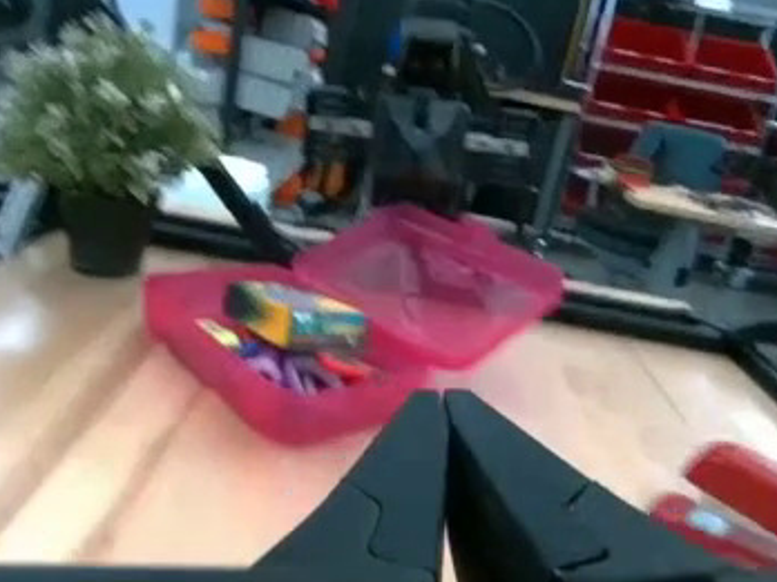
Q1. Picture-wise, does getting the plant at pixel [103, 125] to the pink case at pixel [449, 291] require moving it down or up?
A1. down

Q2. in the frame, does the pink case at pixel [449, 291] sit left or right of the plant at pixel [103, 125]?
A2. right

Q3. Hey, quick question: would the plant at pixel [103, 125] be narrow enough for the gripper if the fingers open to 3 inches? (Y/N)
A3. N

